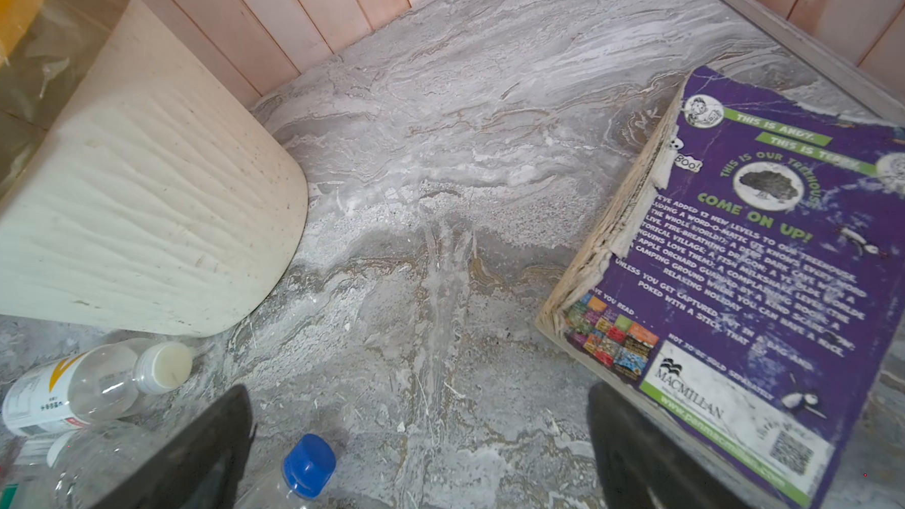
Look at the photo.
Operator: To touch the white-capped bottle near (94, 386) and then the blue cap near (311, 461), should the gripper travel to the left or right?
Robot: Right.
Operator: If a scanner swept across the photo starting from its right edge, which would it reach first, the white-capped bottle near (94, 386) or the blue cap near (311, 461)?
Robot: The blue cap.
